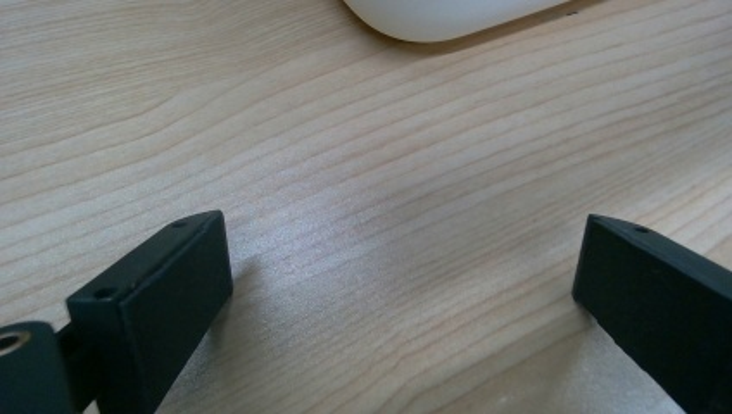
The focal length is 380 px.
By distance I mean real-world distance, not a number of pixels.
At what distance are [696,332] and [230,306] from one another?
0.097m

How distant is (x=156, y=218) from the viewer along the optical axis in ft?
0.354

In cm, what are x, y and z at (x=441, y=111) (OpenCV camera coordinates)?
(2.5, -3.2, 12.6)

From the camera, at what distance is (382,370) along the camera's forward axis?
0.091 metres

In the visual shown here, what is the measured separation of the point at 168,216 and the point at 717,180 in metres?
0.165

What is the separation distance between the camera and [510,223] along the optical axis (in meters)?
0.108

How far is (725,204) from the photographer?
11.0 cm

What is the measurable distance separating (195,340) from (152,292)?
0.018m

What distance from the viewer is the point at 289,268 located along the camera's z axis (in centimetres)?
10.2

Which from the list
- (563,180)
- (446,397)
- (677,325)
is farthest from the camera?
(563,180)

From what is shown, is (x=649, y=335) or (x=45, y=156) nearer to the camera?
(x=649, y=335)

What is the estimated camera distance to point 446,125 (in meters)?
0.123

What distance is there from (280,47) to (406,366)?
11.7cm

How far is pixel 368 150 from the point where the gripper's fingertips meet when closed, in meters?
0.027

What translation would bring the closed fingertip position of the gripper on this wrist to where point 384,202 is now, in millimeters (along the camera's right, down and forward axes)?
(-4, -9, -3)

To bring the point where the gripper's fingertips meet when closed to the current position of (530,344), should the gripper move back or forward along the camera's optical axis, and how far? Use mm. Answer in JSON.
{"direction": "back", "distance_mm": 20}

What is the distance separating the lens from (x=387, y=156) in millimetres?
118

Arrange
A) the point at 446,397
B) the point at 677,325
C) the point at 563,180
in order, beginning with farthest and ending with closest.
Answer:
the point at 563,180
the point at 446,397
the point at 677,325

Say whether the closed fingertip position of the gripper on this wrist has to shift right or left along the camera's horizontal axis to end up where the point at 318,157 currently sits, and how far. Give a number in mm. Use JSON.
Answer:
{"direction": "left", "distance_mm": 24}

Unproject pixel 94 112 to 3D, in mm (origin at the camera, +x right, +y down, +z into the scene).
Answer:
(-91, -32, 124)

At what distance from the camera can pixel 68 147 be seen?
118mm

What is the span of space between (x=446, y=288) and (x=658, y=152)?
0.085 metres

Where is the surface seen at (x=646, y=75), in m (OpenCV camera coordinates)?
(0.101, -0.048, 0.134)

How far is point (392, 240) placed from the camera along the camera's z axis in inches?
4.14

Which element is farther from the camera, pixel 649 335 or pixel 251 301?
pixel 251 301

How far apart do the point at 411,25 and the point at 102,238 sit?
0.113 meters

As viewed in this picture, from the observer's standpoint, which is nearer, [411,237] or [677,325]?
[677,325]
